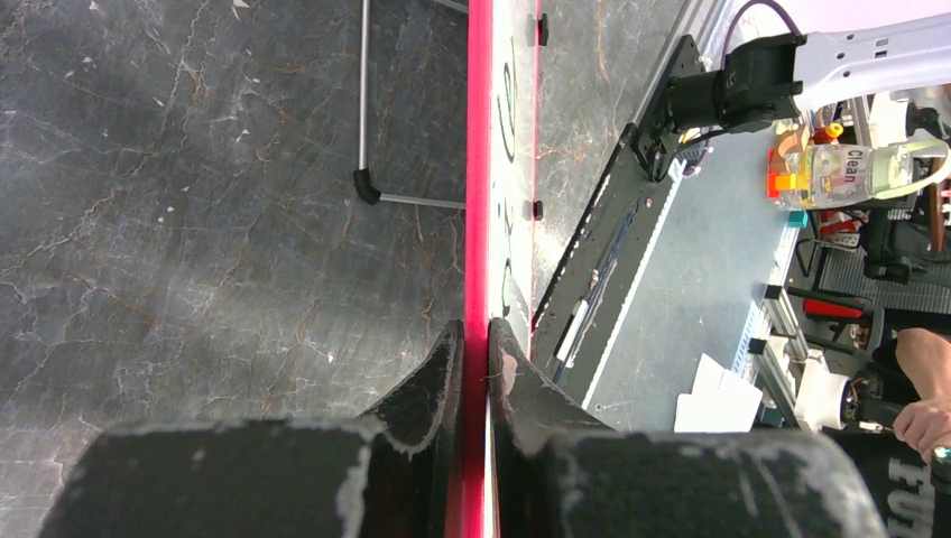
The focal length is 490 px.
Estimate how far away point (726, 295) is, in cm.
75.9
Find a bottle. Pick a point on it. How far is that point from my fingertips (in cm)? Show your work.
Where the fingertips would meet: pixel (476, 332), depth ≈ 14.9 cm
Bottle: pixel (843, 174), depth ≈ 84.1 cm
Ahead = object depth − fingertip depth = 84.1 − 14.9 = 69.2 cm
Right of the fingertips ≈ 63.5 cm
Down from the fingertips ≈ -18.9 cm
Total distance = √(ahead² + right² + down²) = √(69.2² + 63.5² + (-18.9)²) = 95.8 cm
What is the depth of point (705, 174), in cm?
68.6
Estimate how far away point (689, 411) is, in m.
0.692
